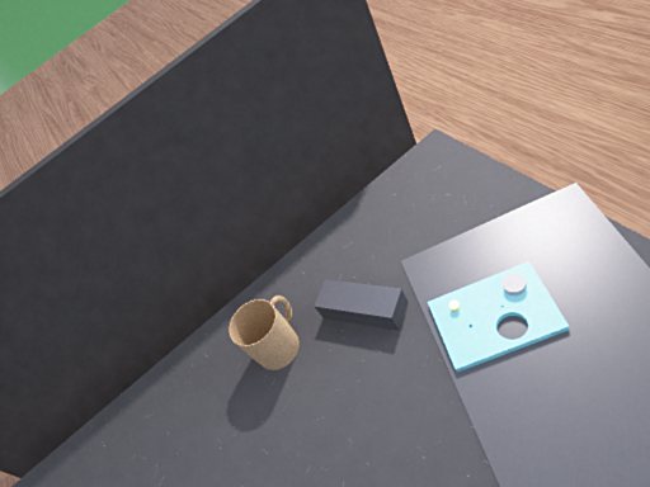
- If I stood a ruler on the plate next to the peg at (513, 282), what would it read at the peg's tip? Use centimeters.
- ~1.3 cm
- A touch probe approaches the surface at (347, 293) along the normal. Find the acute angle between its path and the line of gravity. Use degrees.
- ~0 degrees
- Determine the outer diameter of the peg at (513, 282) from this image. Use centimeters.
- ~3.4 cm
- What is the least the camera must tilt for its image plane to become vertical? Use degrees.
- ~46 degrees
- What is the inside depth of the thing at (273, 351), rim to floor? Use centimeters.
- ~9.1 cm
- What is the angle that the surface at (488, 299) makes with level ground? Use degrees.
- ~0 degrees
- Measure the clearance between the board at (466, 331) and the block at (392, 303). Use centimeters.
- ~3.7 cm
